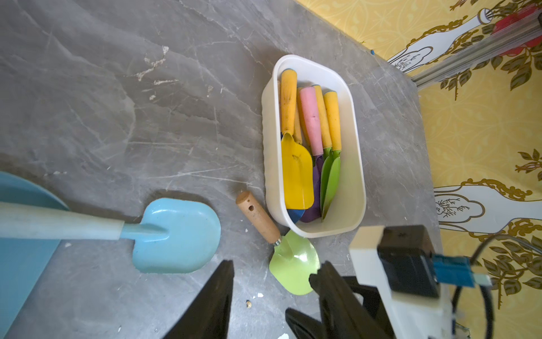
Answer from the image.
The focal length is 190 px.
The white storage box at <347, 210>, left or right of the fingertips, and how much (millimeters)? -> right: 125
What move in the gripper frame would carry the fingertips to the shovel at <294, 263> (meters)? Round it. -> right: 0.03; down: 0.17; forward: 0.13
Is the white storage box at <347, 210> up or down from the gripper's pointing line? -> down
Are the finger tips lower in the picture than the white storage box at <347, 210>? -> Yes.
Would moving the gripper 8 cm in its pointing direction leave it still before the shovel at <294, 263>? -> Yes.
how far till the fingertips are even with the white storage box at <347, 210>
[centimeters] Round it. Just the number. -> 18
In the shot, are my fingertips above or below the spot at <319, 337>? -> Above.
